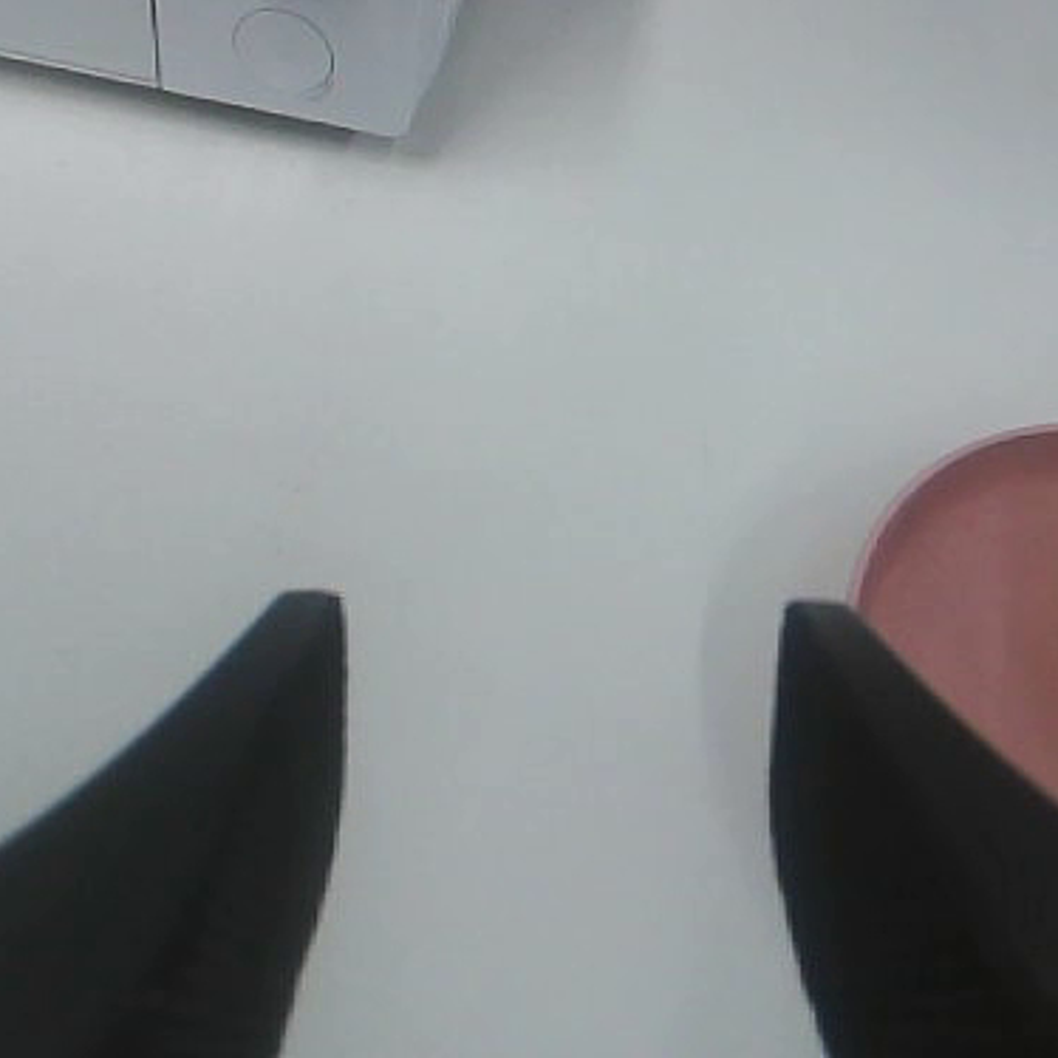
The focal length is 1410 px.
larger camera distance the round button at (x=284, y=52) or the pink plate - The round button
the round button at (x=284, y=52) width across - 1.4 in
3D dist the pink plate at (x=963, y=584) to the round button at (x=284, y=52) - 11.4 in
